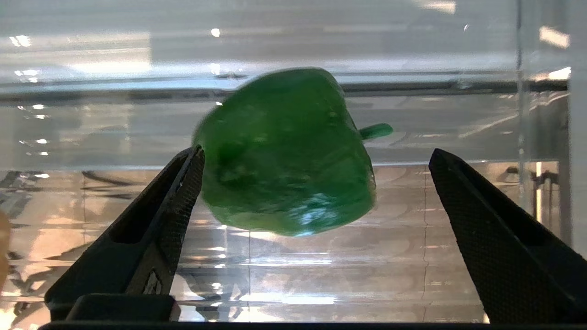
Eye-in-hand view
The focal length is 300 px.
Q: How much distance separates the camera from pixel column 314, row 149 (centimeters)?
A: 12.2
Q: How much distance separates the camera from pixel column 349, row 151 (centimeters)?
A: 12.4
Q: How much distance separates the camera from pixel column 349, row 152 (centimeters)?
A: 12.4
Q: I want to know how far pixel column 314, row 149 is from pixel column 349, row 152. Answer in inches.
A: 0.6
